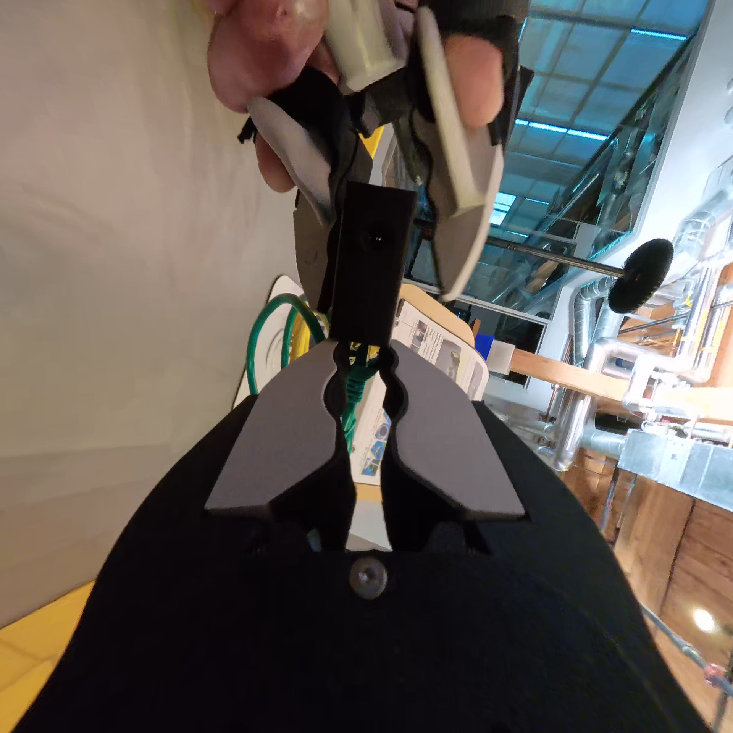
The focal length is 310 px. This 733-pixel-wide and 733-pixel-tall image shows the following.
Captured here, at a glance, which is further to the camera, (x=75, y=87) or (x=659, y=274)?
(x=659, y=274)

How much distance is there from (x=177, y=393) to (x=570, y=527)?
0.351m

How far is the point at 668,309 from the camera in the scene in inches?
137.80

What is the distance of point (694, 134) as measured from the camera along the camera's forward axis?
9.042 feet

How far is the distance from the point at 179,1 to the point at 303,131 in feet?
0.670

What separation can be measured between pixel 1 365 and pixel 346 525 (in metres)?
0.218

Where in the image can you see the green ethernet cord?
(357, 383)

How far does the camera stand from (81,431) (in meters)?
0.234

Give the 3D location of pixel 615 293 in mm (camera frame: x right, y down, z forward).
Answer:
(1445, -426, 1784)

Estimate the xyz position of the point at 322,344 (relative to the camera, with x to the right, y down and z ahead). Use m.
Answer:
(-0.017, -0.008, 0.117)

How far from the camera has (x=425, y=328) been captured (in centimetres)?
50.9

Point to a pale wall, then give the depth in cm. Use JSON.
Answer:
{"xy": [119, 238], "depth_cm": 21.6}

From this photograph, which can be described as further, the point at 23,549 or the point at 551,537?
the point at 23,549

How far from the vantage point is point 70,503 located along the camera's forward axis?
243 millimetres

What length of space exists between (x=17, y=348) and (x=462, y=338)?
1.797 feet

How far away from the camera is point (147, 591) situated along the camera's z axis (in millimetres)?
50

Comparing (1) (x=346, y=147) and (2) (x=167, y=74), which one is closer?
(1) (x=346, y=147)

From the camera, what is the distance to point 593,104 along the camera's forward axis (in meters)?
4.594

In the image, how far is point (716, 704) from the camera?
2032mm
